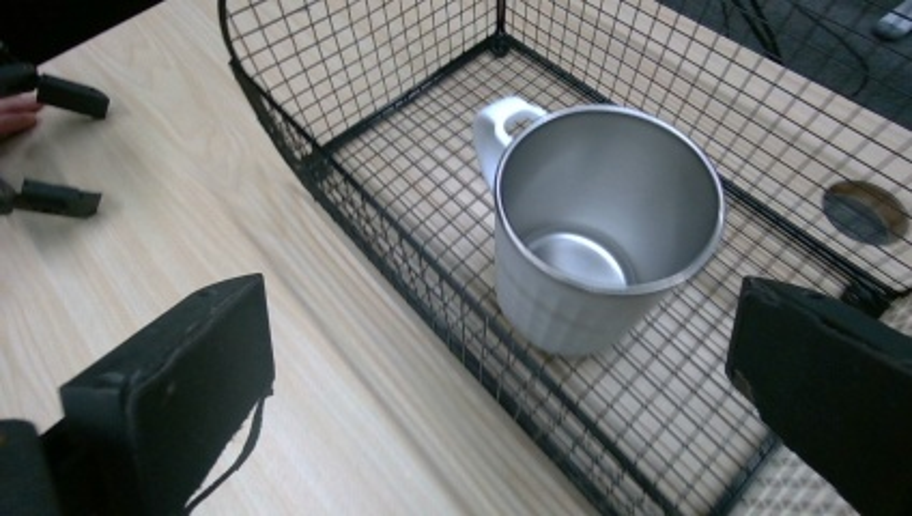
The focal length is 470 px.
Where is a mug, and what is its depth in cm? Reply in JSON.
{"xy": [605, 185], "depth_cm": 24.3}
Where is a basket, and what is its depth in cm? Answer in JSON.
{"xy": [368, 80], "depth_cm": 36.8}
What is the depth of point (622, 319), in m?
0.190
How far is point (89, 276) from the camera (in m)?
0.305
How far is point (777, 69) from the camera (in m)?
0.350
